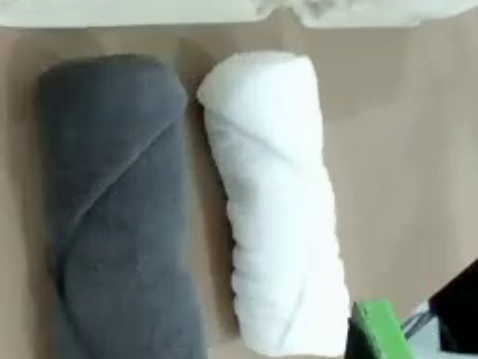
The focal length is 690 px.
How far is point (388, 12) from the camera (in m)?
0.618
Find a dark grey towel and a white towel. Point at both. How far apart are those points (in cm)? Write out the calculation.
Dark grey towel: at (112, 112), depth ≈ 35.1 cm
White towel: at (257, 97), depth ≈ 43.6 cm
Gap across the image ≈ 9.0 cm
Depth gap = 43.6 − 35.1 = 8.5 cm
Straight-line distance = √(gap across the image² + depth gap²) = √(9.0² + 8.5²) = 12.4 cm
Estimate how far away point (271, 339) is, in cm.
44.9
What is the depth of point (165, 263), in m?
0.352
